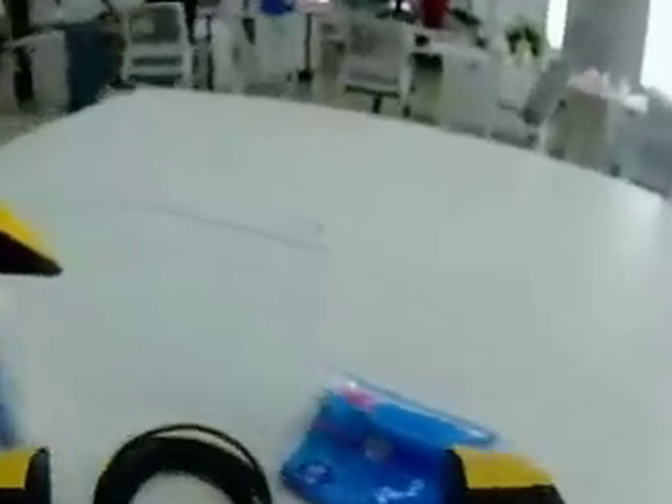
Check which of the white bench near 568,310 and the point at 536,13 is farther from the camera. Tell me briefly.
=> The point at 536,13, it's more distant.
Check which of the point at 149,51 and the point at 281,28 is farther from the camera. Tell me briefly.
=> The point at 281,28, it's more distant.
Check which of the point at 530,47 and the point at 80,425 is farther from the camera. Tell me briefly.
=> The point at 530,47, it's more distant.
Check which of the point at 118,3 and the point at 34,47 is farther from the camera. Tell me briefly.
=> The point at 34,47, it's more distant.
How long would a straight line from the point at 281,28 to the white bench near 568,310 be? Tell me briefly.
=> I'd say 366 cm.
